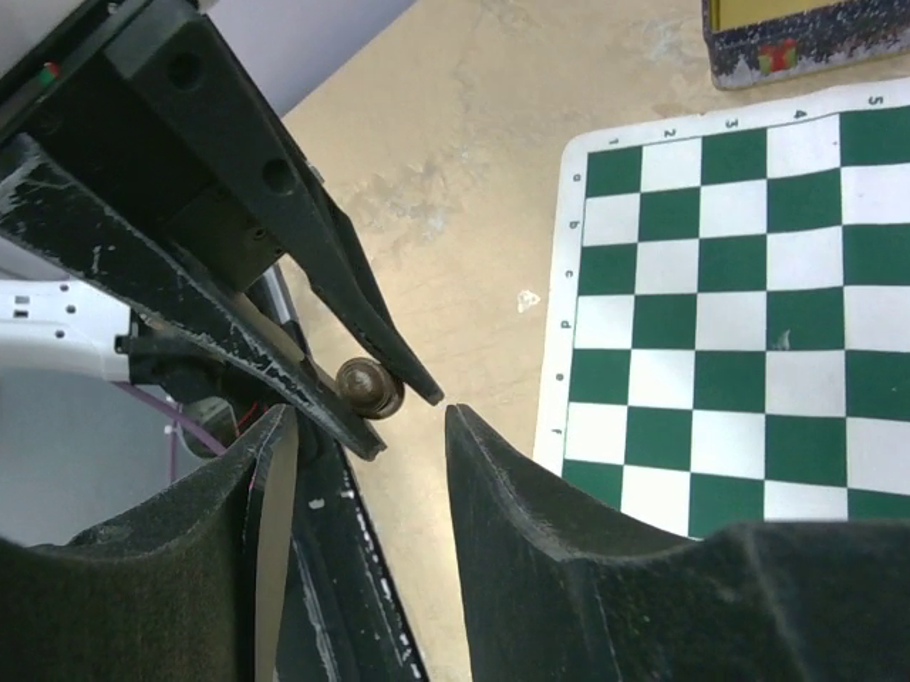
Query: Tell me the gap between the fingertips and the board at 757,365. No need to be exact.
Result: It's 30 cm.
